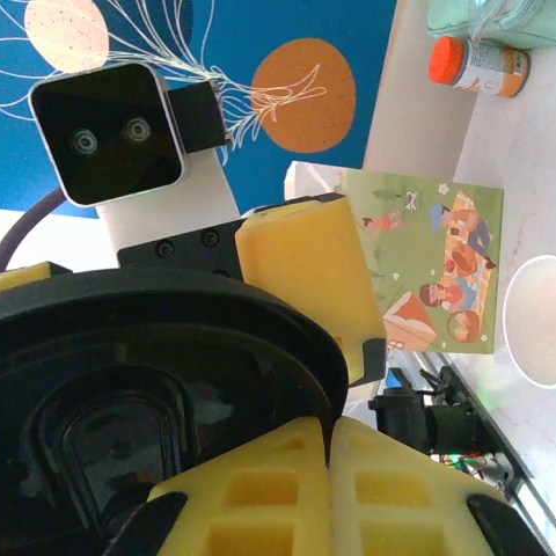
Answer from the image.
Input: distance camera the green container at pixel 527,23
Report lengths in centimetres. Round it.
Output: 44 centimetres
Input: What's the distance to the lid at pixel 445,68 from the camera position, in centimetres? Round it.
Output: 53 centimetres
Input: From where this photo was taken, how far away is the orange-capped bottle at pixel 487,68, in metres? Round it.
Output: 0.53 metres
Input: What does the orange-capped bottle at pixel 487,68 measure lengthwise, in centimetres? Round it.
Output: 12 centimetres
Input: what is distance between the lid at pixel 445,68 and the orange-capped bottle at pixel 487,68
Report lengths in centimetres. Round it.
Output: 5 centimetres
